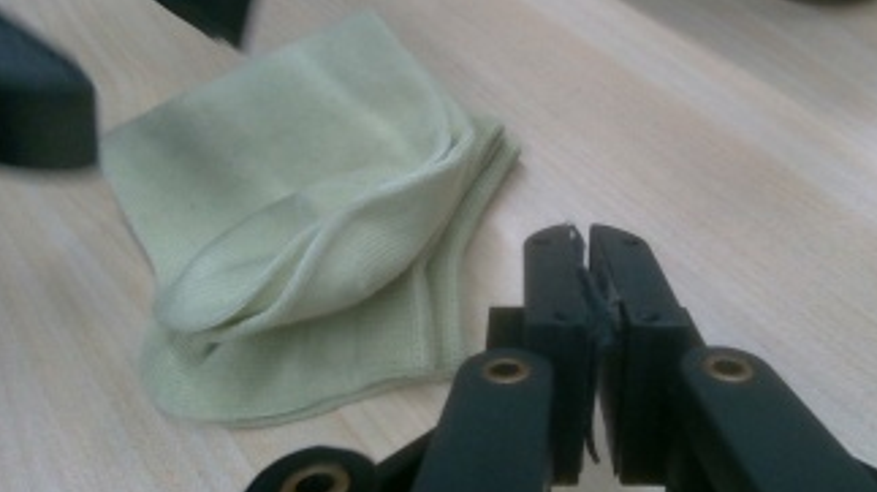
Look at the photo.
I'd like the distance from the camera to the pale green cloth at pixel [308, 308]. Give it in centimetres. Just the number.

10.9

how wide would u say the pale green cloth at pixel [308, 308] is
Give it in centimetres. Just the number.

9.7

